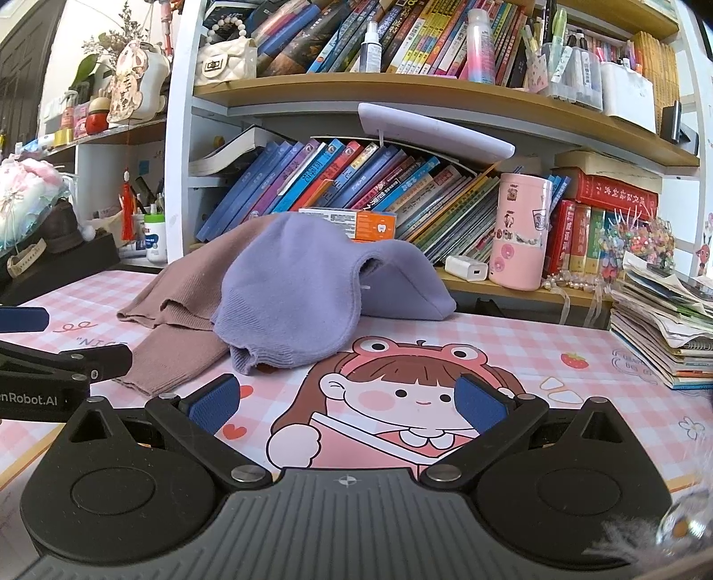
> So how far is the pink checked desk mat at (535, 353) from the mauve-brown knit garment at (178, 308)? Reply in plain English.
Approximately 40.4 cm.
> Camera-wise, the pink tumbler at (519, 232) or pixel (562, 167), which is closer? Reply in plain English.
The pink tumbler at (519, 232) is the nearer one.
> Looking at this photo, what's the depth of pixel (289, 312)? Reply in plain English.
I'd say 33.3 cm.
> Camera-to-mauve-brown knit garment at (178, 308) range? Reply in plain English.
Roughly 33.8 cm from the viewpoint.
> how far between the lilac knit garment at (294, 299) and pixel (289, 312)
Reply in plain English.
Roughly 1.9 cm in a straight line.
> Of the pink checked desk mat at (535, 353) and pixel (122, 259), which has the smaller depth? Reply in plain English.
The pink checked desk mat at (535, 353) is the nearer one.
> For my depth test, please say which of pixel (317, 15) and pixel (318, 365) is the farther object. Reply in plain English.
Pixel (317, 15), by depth.
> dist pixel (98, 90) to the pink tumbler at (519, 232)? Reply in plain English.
Around 128.8 cm.
